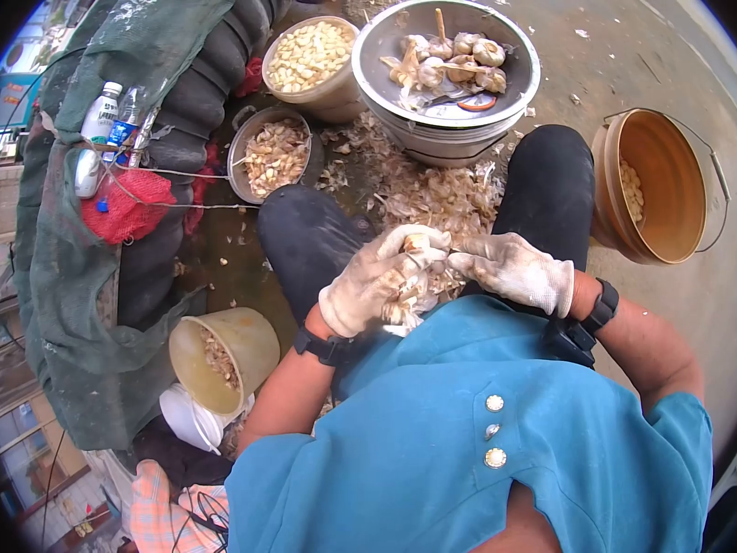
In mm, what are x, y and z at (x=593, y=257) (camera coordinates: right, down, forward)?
(671, -62, 644)

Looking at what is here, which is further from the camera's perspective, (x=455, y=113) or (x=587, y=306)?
(x=455, y=113)

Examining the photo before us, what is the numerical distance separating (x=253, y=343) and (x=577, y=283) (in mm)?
821

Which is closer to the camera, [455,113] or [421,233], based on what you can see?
[421,233]

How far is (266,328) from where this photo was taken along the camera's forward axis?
893 mm

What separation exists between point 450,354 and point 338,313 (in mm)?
126

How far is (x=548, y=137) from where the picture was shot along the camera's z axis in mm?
263

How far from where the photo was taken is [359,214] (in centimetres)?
79.2

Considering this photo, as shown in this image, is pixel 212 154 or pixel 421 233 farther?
pixel 212 154

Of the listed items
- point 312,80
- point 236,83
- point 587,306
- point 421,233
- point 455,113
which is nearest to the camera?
point 587,306

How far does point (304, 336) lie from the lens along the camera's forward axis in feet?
1.004

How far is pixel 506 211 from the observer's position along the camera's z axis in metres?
0.360

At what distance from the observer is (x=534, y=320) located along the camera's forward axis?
0.969ft

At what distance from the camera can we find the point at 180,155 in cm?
51.5

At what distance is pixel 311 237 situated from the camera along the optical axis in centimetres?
38.3

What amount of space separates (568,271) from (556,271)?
0.013m

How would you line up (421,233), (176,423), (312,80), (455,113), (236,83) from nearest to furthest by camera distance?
1. (421,233)
2. (455,113)
3. (312,80)
4. (236,83)
5. (176,423)

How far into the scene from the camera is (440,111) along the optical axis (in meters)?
0.444

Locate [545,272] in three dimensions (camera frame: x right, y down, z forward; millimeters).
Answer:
(167, -4, 231)

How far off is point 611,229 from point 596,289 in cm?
30.7

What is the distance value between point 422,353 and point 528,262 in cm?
14.5

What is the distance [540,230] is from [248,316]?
88.1cm

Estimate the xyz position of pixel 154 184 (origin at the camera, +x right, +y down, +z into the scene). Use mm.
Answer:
(-369, -160, 365)
